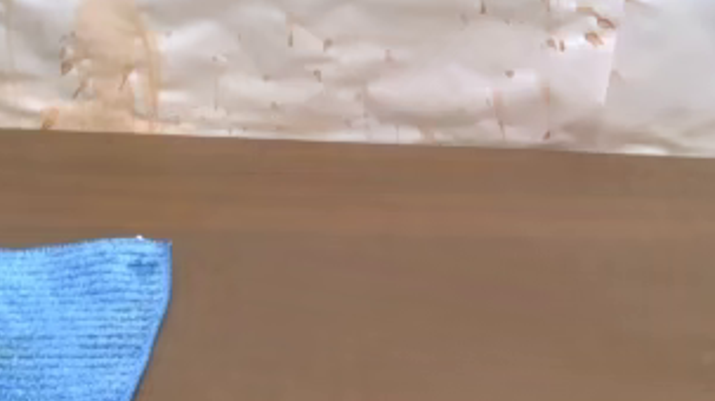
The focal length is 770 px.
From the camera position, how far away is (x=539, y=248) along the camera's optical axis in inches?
19.63

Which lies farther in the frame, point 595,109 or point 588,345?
point 595,109

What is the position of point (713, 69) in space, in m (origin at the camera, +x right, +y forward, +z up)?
(0.298, 0.633, 0.109)

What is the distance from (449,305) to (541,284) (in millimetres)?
65

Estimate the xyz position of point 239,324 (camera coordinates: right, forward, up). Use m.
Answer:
(-0.062, 0.405, -0.066)

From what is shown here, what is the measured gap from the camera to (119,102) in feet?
2.00

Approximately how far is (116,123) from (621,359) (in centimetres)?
42.2

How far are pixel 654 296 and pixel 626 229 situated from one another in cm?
8.2

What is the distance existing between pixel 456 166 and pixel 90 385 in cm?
34.2

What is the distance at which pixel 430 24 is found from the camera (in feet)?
1.97

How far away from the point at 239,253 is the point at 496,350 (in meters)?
0.17

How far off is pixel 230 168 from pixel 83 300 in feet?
0.62

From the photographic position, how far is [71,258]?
438 millimetres

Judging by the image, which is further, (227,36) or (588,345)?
(227,36)

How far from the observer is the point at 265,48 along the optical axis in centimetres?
60.0

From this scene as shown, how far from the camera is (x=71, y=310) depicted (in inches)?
15.77

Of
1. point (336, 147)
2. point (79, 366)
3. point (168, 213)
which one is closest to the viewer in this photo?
point (79, 366)

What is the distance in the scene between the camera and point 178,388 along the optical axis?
358 millimetres

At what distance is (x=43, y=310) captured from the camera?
399 millimetres

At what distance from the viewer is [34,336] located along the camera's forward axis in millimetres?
379

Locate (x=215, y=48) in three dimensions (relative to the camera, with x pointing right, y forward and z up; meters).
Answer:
(-0.108, 0.597, 0.116)

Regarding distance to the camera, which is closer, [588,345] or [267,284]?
[588,345]

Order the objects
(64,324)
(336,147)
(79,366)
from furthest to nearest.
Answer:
1. (336,147)
2. (64,324)
3. (79,366)
